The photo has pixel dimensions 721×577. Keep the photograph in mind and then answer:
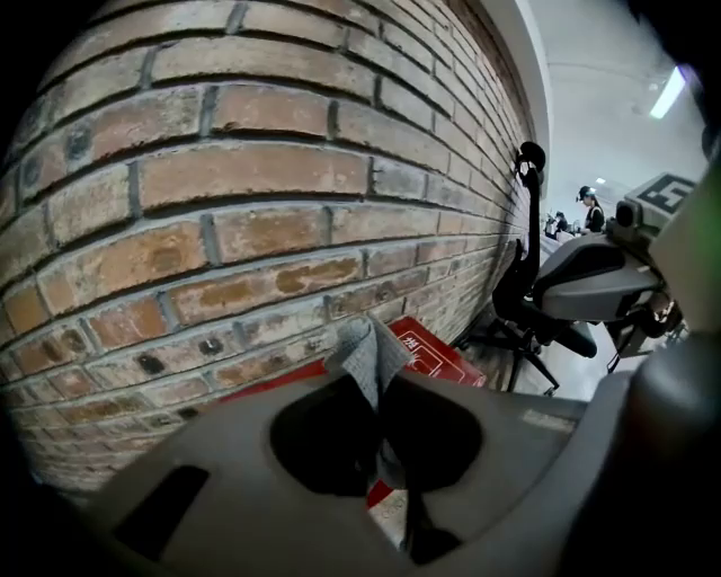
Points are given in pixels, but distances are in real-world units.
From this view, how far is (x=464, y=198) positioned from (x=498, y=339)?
0.908m

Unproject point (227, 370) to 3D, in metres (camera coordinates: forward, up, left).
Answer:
(0.175, -0.112, 0.181)

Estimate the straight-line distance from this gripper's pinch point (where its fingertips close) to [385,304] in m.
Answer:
0.217

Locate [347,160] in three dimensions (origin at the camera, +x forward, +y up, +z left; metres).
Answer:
(0.166, 0.141, 0.018)

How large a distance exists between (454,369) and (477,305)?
0.900m

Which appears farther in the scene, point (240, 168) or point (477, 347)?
point (477, 347)

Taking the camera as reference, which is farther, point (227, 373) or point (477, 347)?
point (477, 347)

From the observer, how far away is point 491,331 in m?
1.069

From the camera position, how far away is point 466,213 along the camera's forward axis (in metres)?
0.383

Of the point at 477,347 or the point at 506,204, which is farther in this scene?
the point at 477,347

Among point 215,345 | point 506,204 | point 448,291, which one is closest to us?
point 215,345

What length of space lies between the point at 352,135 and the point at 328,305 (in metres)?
0.219

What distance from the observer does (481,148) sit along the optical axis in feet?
1.033

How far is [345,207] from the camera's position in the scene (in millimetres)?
191

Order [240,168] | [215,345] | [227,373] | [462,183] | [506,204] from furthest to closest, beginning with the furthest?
[506,204], [462,183], [227,373], [215,345], [240,168]

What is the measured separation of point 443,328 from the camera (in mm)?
649

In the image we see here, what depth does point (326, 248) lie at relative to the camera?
0.200 metres

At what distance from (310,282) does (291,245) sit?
5.3cm

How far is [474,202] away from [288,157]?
46.7 centimetres

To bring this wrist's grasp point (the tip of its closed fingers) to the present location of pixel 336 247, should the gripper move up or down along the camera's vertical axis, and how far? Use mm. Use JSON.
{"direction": "up", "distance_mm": 101}

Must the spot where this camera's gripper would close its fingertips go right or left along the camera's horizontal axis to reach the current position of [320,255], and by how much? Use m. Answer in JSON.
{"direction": "left", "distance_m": 0.060}

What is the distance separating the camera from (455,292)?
56.0 centimetres

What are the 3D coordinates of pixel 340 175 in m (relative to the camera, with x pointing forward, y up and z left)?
(0.170, 0.124, 0.026)

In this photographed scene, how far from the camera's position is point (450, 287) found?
0.502 meters

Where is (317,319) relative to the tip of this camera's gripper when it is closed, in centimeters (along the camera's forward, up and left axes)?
(12.6, 0.5, 7.5)

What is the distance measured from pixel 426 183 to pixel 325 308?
26.2 cm

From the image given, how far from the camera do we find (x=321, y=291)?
221 mm
